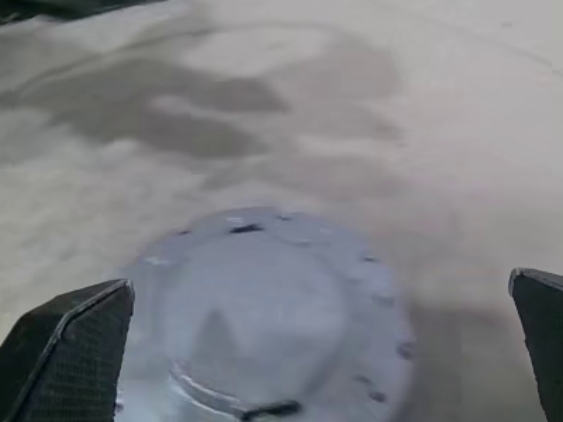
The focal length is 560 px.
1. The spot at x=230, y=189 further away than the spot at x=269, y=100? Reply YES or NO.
NO.
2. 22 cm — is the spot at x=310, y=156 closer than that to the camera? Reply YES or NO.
NO.
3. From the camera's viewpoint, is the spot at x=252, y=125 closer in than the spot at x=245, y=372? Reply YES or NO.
NO.
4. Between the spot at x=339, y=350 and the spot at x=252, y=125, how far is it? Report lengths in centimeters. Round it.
Roughly 16 cm.
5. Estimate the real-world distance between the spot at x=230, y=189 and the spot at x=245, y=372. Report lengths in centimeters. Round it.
approx 12 cm
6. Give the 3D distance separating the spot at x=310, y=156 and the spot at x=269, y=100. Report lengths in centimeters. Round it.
About 5 cm, straight-line.
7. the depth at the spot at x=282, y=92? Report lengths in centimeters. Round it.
Around 31 cm.
